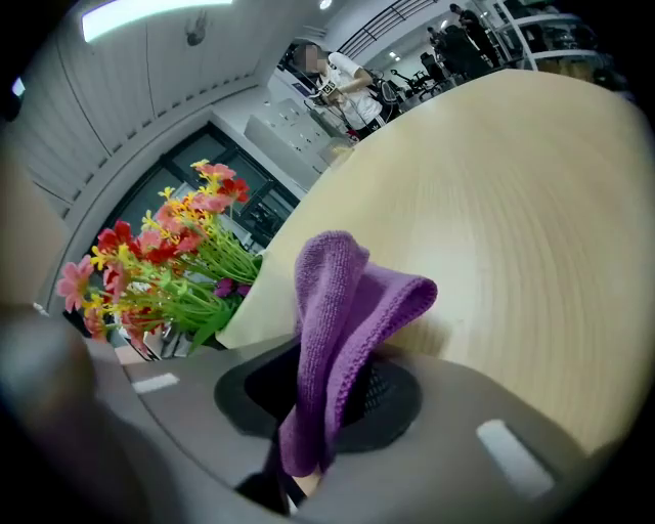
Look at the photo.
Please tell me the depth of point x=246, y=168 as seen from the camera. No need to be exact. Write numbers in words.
two hundred nineteen centimetres
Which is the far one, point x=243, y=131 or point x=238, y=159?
point x=238, y=159
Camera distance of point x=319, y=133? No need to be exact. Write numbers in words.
two hundred six centimetres
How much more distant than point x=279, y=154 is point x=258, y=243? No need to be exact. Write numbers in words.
forty-five centimetres
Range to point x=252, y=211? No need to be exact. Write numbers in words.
two hundred twenty-seven centimetres
